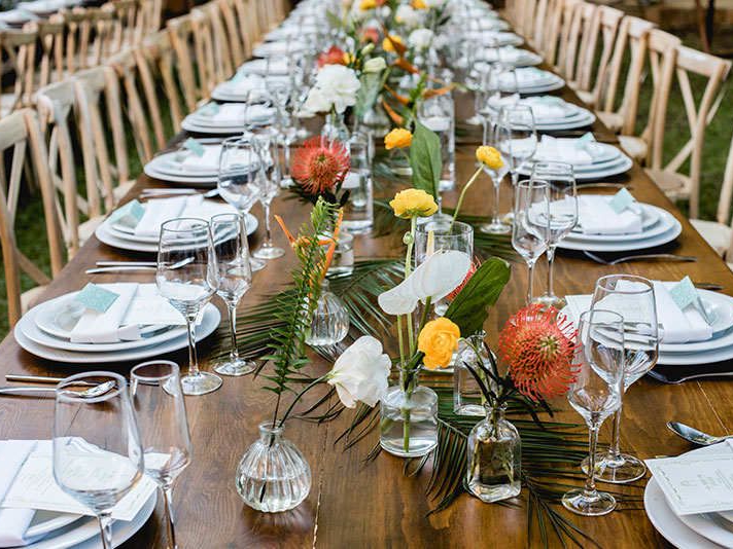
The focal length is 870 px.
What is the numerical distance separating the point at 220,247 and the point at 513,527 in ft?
1.89

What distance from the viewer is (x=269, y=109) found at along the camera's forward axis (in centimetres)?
219

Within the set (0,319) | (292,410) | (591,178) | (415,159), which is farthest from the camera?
(0,319)

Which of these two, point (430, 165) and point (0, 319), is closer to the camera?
point (430, 165)

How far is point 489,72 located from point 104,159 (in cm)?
139

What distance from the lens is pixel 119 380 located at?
31.8 inches

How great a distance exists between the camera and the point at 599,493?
101 cm

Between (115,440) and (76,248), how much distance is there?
6.20 ft

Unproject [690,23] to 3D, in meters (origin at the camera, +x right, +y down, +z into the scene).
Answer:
(3.70, -2.88, 9.90)

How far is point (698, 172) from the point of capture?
2.96m

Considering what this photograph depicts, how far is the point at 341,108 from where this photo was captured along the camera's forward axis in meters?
2.03

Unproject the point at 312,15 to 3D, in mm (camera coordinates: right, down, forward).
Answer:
(-257, -1231, 4151)

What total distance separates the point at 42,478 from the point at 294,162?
2.24 ft

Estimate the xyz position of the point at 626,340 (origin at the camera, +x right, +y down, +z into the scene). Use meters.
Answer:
(0.30, 0.08, 0.99)

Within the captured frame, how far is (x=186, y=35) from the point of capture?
4469mm

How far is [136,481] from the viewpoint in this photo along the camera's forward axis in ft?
2.71

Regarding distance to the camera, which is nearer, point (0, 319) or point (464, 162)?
point (464, 162)

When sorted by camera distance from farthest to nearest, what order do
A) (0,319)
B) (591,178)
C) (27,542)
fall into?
(0,319) → (591,178) → (27,542)

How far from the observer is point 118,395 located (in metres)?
0.79

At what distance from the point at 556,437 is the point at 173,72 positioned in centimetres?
739

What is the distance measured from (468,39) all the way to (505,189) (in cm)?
126

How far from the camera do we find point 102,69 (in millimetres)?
3035

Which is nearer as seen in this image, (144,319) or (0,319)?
(144,319)
